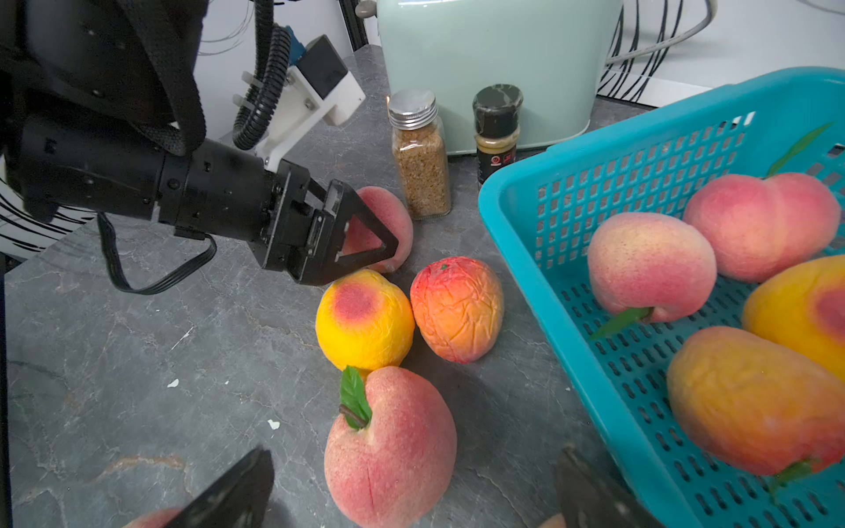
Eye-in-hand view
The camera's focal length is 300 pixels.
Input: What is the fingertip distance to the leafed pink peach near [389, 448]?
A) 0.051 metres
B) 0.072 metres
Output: B)
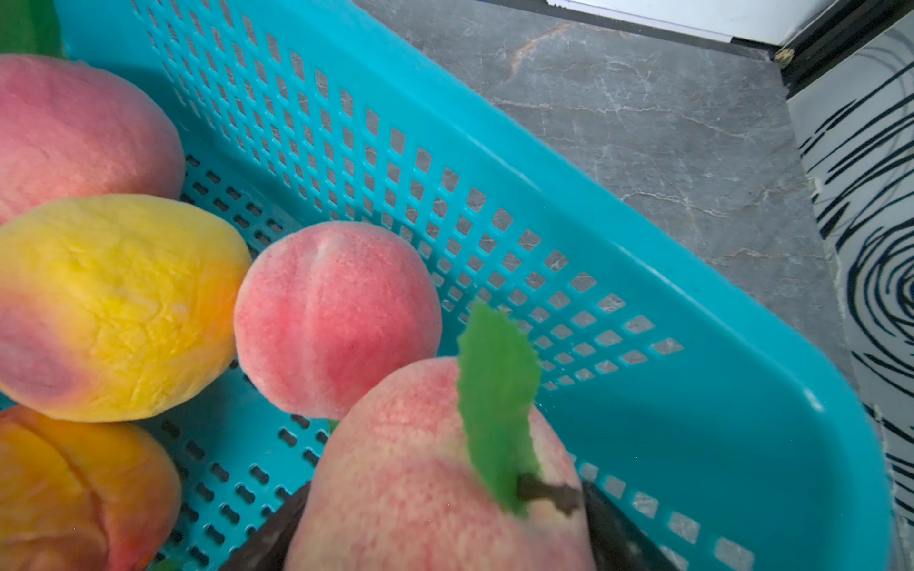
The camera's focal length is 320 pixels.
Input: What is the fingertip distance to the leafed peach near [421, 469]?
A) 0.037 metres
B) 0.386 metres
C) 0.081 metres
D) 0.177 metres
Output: A)
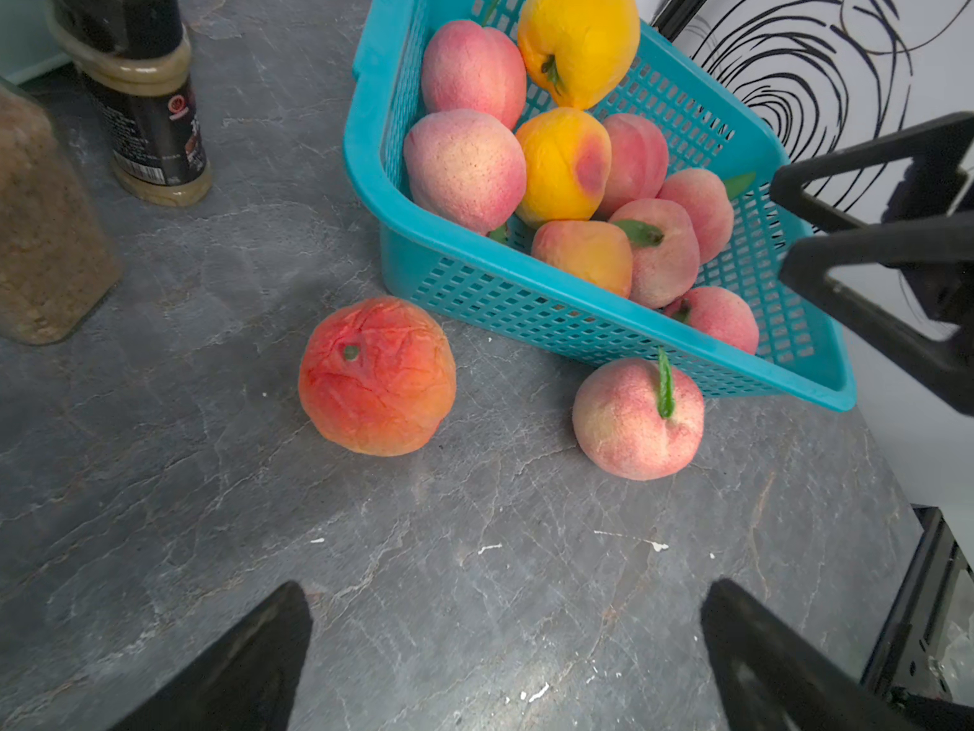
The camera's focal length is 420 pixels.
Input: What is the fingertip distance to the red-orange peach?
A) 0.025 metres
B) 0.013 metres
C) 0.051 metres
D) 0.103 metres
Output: D)
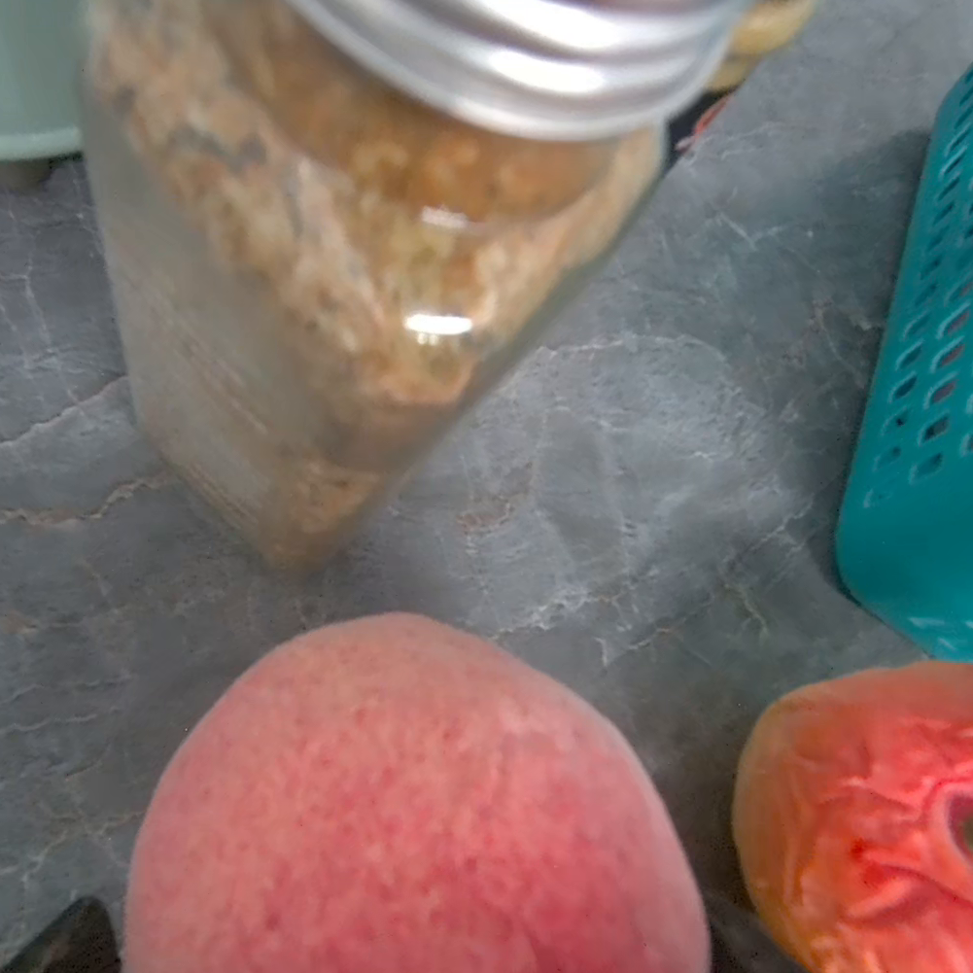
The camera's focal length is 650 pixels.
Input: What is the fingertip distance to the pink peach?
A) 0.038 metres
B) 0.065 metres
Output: A)
